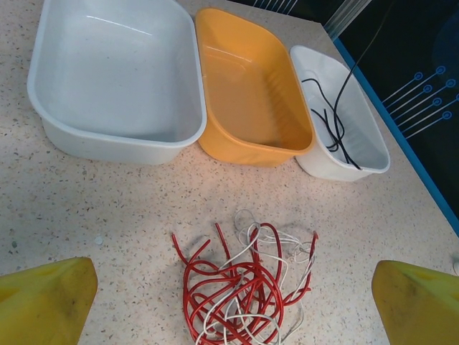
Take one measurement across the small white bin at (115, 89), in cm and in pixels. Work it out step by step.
Physical span ≈ 16.7 cm
Edge pixels: (27, 82), (201, 82)
Span in the image = 201 - 27 = 174 px
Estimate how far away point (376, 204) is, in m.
0.487
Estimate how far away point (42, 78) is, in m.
0.253
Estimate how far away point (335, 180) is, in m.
0.464
